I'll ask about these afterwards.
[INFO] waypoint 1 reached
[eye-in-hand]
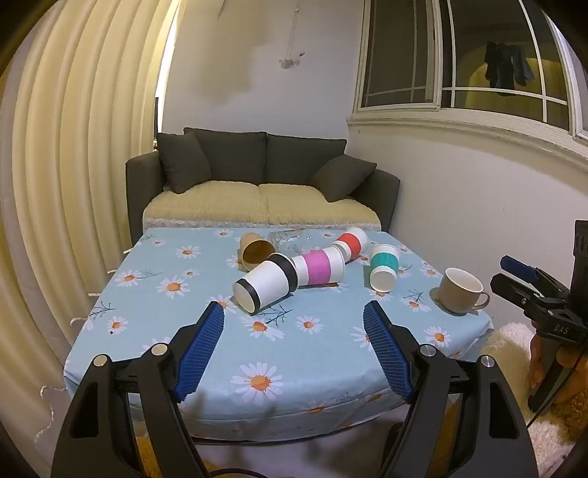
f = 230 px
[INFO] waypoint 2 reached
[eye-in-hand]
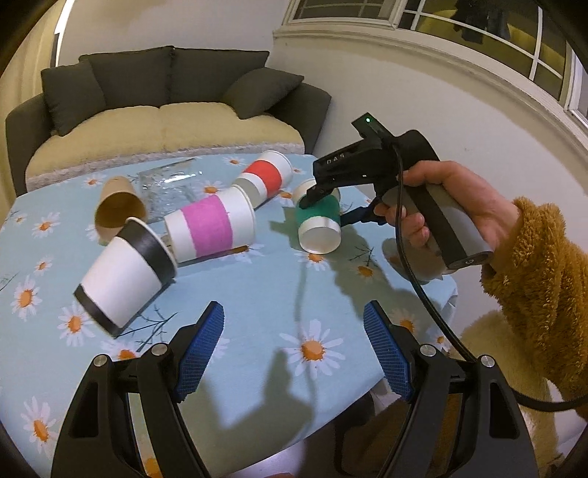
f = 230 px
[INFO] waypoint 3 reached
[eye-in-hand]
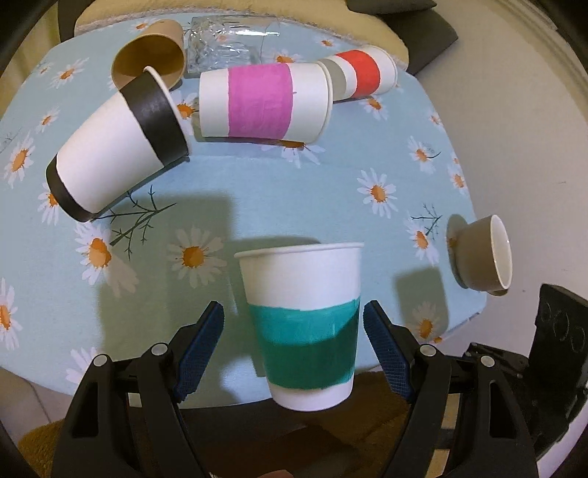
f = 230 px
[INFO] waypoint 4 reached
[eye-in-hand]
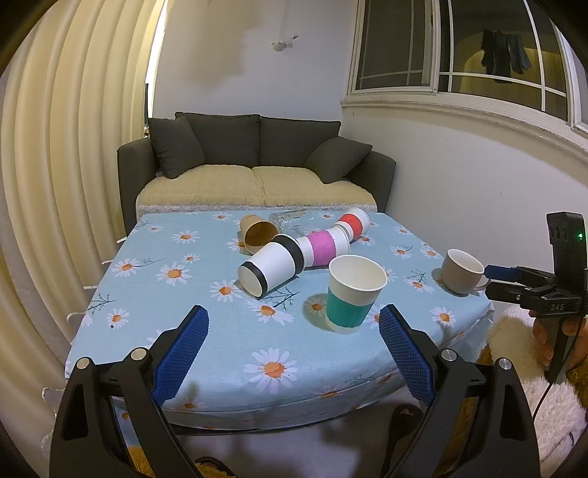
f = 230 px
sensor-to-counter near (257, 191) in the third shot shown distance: 17.0cm
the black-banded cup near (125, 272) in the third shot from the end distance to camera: 14.4cm
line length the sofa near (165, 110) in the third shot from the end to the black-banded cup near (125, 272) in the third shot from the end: 97.5cm
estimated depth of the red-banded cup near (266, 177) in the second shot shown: 32.6cm
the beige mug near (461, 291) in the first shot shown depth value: 35.0cm
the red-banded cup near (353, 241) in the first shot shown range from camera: 52.1cm
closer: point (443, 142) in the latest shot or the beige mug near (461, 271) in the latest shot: The beige mug near (461, 271) in the latest shot
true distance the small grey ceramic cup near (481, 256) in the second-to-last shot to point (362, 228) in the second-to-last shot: 16.2cm
